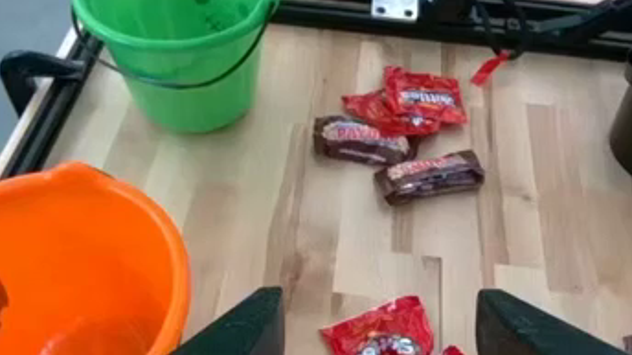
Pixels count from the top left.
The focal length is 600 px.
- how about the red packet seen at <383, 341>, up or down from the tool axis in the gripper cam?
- Down.
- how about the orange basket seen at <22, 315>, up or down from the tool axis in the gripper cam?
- Down.
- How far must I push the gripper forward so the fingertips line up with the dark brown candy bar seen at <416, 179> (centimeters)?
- ~40.2 centimetres.
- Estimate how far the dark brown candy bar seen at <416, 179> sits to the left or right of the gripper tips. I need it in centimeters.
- Right: 6.5 centimetres.
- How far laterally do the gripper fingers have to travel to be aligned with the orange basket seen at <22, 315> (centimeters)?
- Left: 22.1 centimetres.
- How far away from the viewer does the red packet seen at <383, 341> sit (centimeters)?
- ~43.6 centimetres.
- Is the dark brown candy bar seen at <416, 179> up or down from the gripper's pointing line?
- Down.
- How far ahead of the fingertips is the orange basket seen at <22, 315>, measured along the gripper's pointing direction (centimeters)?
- ~26.0 centimetres.
